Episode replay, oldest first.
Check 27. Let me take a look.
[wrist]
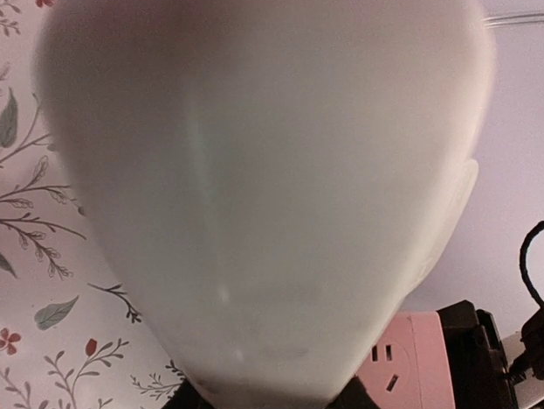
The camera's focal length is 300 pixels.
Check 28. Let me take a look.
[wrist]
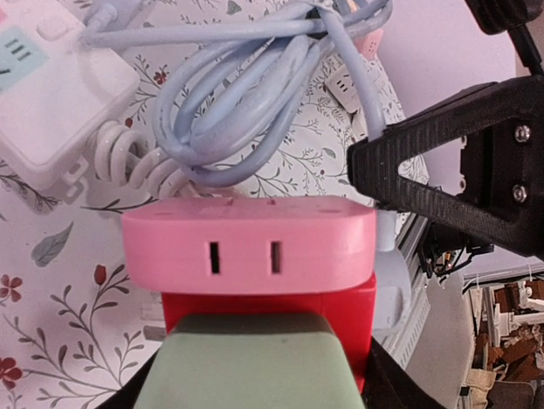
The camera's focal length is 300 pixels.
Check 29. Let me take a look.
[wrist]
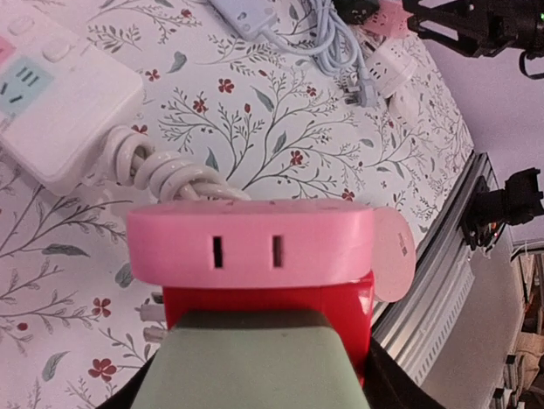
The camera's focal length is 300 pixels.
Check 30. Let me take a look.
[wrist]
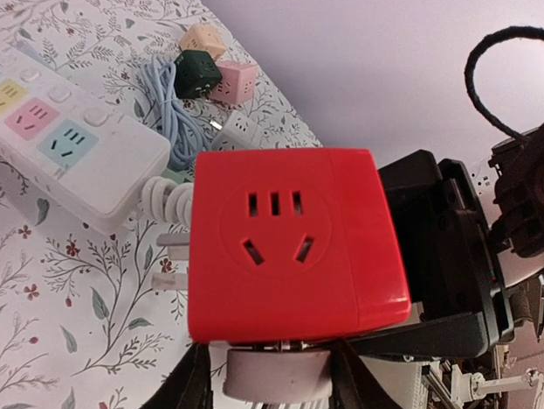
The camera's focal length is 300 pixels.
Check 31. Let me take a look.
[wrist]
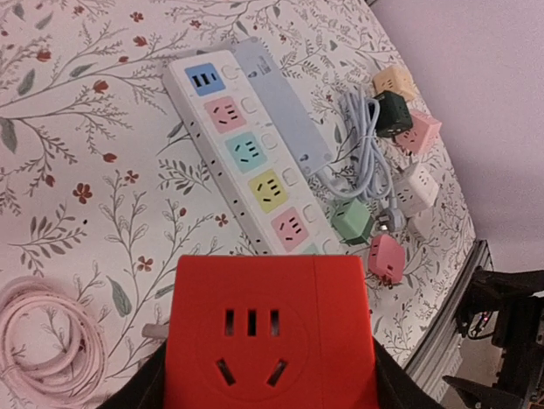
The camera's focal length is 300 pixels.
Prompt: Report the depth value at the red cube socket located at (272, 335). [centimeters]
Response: 7.6

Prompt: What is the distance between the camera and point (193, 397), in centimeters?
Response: 6.6

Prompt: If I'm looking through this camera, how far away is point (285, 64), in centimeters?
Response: 38.1

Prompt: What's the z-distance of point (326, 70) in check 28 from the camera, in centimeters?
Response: 39.4

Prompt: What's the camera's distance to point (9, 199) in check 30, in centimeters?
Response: 20.1

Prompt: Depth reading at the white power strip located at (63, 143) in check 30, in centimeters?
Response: 16.8

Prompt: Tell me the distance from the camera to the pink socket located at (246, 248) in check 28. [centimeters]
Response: 6.1

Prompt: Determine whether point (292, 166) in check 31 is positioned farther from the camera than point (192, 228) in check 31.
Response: yes

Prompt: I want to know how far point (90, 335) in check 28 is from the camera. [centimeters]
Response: 13.5

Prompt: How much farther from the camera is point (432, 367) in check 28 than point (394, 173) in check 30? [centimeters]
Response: 30.8

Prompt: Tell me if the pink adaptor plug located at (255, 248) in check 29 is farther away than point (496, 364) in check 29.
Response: no

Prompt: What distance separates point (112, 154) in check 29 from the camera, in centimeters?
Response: 12.5

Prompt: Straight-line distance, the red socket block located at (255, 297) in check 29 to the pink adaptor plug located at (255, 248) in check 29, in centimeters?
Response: 1.8

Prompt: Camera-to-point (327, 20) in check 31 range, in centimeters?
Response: 47.9

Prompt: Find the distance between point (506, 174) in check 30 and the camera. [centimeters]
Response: 9.0

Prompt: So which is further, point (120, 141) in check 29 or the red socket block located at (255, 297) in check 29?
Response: point (120, 141) in check 29

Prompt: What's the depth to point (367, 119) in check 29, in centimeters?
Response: 35.8

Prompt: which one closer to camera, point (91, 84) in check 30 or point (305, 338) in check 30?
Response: point (305, 338) in check 30

